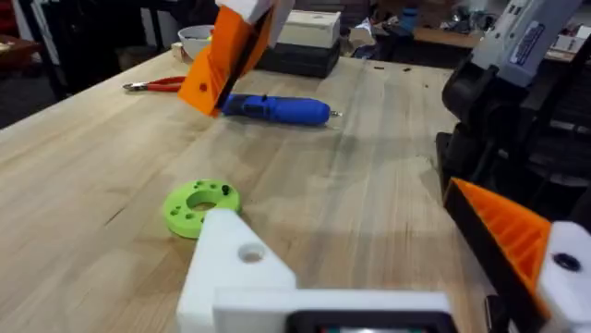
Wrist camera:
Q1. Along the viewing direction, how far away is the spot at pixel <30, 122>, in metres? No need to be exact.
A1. That's 0.58 metres.

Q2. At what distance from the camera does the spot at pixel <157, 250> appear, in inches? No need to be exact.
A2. Close to 14 inches.

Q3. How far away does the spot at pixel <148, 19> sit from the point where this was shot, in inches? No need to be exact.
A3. It's about 105 inches away.

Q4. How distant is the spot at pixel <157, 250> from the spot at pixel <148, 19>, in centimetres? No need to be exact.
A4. roughly 282 centimetres

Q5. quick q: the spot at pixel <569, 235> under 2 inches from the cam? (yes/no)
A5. no

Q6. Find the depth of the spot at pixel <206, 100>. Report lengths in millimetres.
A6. Close to 315 millimetres.

